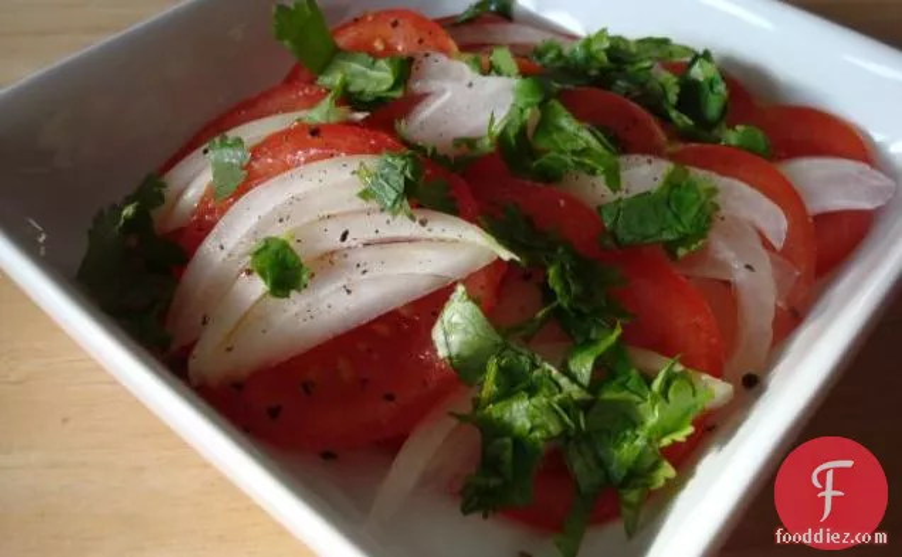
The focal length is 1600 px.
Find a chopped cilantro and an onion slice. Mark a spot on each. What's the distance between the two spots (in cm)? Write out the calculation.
Chopped cilantro: at (132, 265), depth ≈ 31.2 cm
Onion slice: at (322, 304), depth ≈ 29.4 cm
Gap across the image ≈ 3.9 cm
Depth gap = 31.2 − 29.4 = 1.8 cm
Distance = √(gap across the image² + depth gap²) = √(3.9² + 1.8²) = 4.3 cm
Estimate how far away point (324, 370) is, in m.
0.296
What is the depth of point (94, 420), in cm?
33.2
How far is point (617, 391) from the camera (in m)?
0.288
